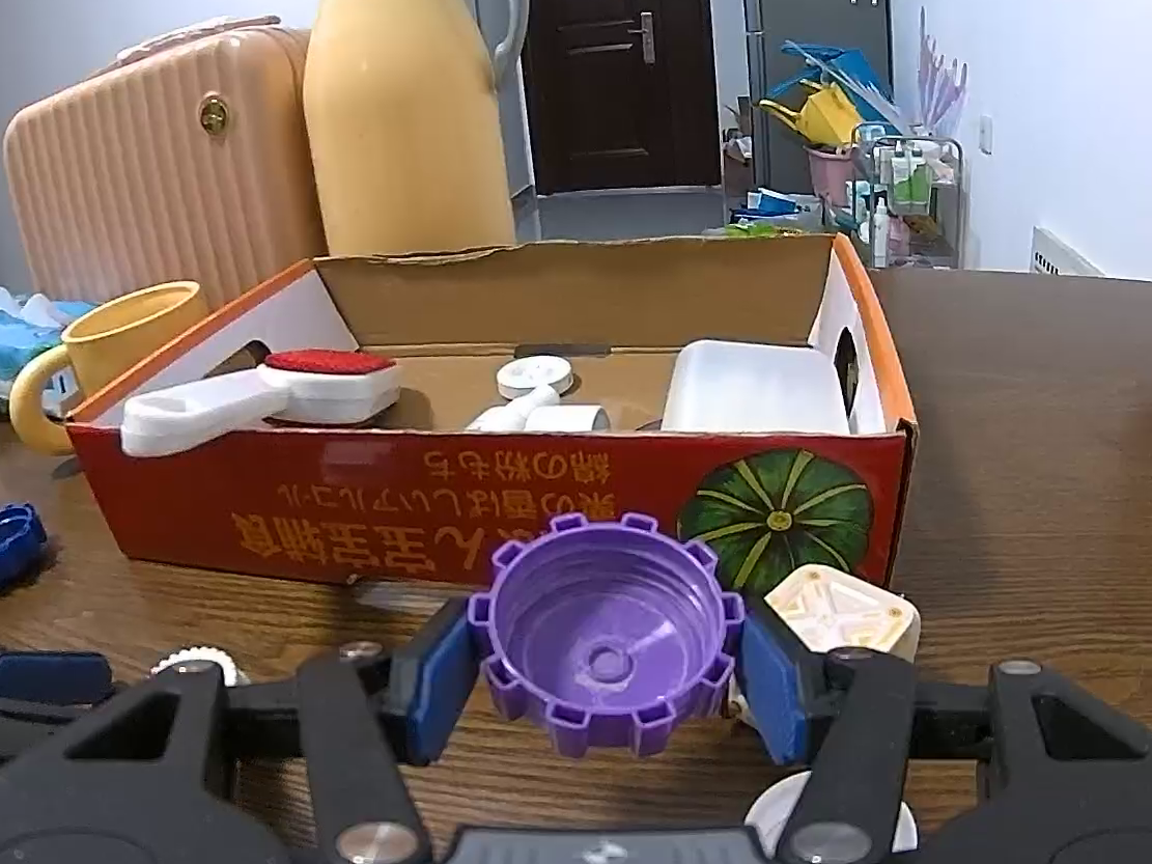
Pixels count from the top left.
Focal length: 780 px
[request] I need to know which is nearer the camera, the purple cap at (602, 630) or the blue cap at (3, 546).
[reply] The purple cap.
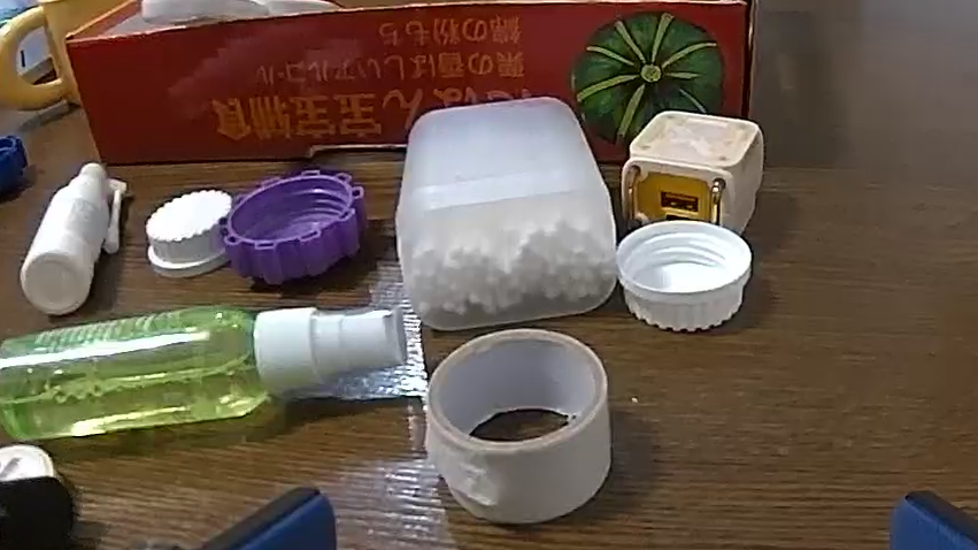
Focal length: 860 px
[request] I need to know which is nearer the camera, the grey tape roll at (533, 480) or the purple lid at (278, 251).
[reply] The grey tape roll.
